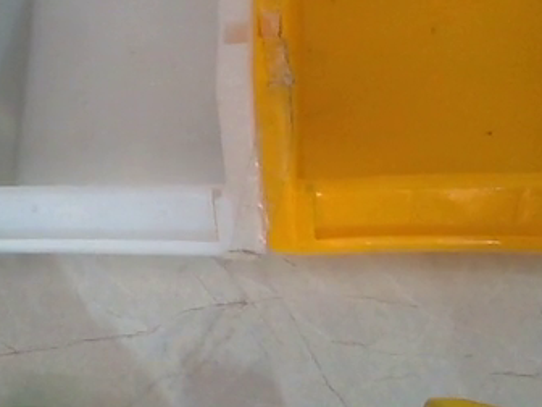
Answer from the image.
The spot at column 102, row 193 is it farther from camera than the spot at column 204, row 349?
No
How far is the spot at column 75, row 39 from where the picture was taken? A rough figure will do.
About 27 centimeters
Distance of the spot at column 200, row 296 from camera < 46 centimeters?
Yes
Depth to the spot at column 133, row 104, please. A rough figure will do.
About 26 centimeters
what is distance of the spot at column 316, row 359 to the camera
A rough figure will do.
About 24 centimeters
